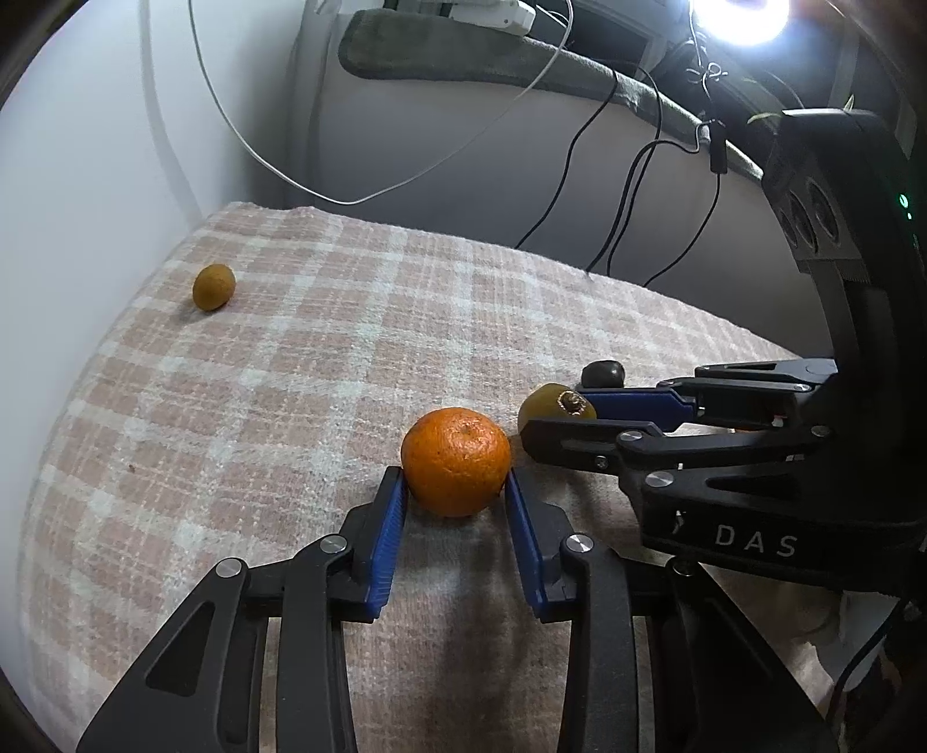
Horizontally in the image, is the checked cloth seen at (290, 406) on the left or the right of the orange seen at (456, 461)? left
Would a 2 inches gap between the fingers be too small for the orange seen at (456, 461)? No
